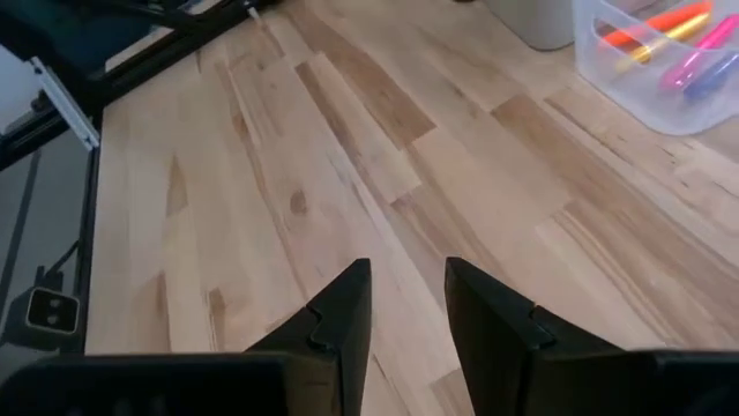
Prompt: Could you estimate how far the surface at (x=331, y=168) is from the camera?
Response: Roughly 38 cm

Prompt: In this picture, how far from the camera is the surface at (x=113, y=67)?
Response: Roughly 69 cm

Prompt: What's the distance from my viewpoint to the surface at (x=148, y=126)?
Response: Roughly 55 cm

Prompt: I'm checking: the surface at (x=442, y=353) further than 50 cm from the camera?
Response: No

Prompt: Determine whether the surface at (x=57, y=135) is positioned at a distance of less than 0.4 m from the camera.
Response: No

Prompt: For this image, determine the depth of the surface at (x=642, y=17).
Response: Roughly 34 cm

